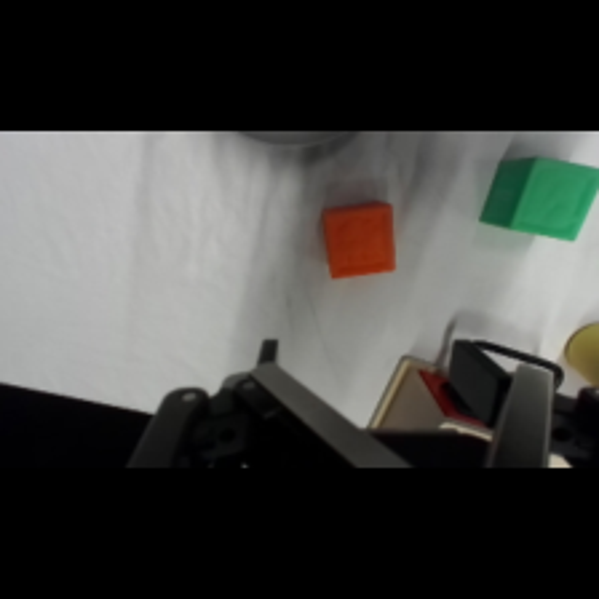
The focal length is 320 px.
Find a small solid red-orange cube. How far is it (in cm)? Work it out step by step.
Pixel: (359, 239)
Endpoints: (357, 207), (362, 274)
Span in pixels = sqrt((362 - 357)^2 + (274 - 207)^2) = 67 px
Actual span: about 5.6 cm
Depth = focal length * actual span / span in pixels = 320 * 5.6 / 67 = 26.7 cm
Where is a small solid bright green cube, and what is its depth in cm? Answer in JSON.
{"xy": [538, 196], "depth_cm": 25.4}
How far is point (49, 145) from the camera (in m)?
0.30
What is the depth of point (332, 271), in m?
0.28
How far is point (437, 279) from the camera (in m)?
0.33
